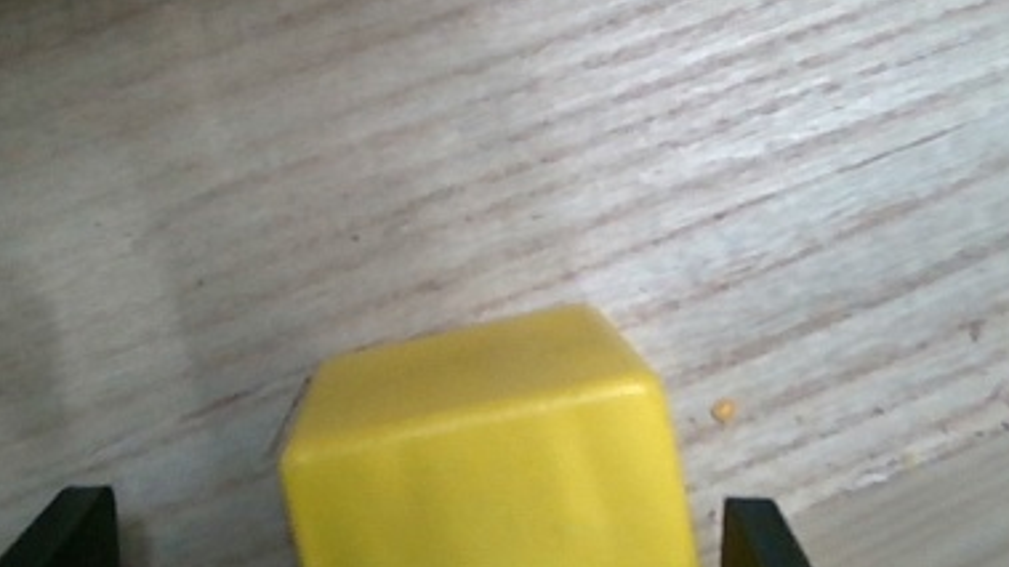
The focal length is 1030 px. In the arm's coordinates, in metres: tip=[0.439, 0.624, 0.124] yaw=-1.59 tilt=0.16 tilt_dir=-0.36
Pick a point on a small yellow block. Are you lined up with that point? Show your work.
Small yellow block: at (480, 475)
Where the gripper would land: (428, 520)
Gap right in the image ≈ 0.008 m
Gap up in the image ≈ 0.017 m
Image right, in the arm's axes = (cos(yaw), sin(yaw)) = (cos(-1.59), sin(-1.59)) = (-0.019, -1.000)
Image up, in the arm's axes = (-sin(yaw), cos(yaw)) = (1.000, -0.019)
Move = gap right × image right + gap up × image up = 0.008 × (-0.019, -1.000) + 0.017 × (1.000, -0.019) = (0.017, -0.008) m
New position = tip + move = (0.439, 0.624) + (0.017, -0.008) = (0.456, 0.616) m
Distance to move = √(0.017² + (-0.008)²) = 0.019 m
Lined up (within 0.02 m)? 0.019 < 0.02, so yes
